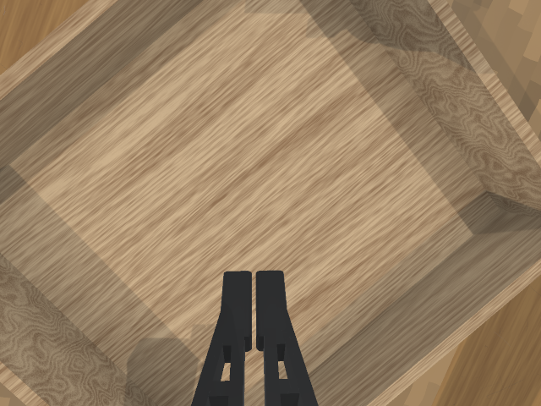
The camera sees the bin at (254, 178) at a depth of 21.7 cm.
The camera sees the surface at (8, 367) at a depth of 16.1 cm.
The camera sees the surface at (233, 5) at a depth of 20.4 cm.
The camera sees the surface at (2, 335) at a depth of 17.0 cm.
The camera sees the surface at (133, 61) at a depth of 20.2 cm.
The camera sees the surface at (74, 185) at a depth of 20.7 cm.
